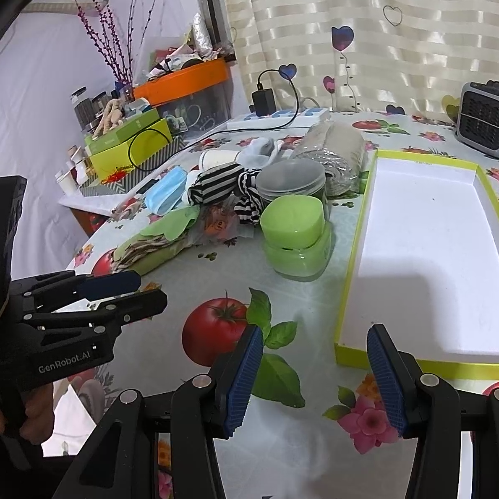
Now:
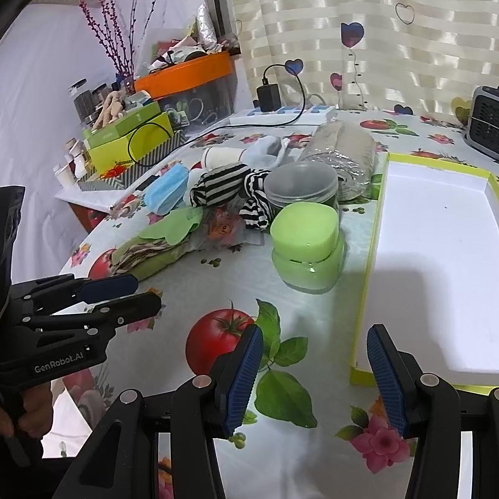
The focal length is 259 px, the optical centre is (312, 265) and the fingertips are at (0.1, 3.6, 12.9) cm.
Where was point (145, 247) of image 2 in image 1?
[145, 243]
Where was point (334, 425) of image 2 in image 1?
[322, 405]
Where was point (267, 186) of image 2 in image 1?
[258, 182]
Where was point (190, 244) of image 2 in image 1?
[187, 239]
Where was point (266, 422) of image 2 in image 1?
[257, 403]
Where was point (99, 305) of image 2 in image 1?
[104, 302]
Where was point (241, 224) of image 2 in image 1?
[235, 219]
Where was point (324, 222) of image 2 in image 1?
[311, 211]
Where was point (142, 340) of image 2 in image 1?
[143, 331]
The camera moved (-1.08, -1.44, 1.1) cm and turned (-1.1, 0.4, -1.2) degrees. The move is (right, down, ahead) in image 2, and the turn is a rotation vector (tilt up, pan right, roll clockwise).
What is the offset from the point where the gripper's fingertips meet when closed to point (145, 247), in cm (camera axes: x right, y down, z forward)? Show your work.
Match in image 1: (145, 243)
Lens distortion: too large to triangulate
Estimated depth ≈ 23.7 cm
Right of the camera ≈ -18.1 cm
Down from the camera ≈ -2.0 cm
Offset = (right, down, depth) - fingertips = (-18.1, -2.0, 23.7) - (0.1, 3.6, 12.9) = (-18.2, -5.6, 10.8) cm
Is that point where the fingertips would close? no
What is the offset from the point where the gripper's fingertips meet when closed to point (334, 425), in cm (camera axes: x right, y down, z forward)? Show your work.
Match in image 1: (322, 405)
Lens distortion: too large to triangulate
Estimated depth ≈ 14.7 cm
Right of the camera ≈ 1.5 cm
Down from the camera ≈ 10.6 cm
Offset = (right, down, depth) - fingertips = (1.5, 10.6, 14.7) - (0.1, 3.6, 12.9) = (1.4, 7.0, 1.8) cm
Is that point where the fingertips would close? no
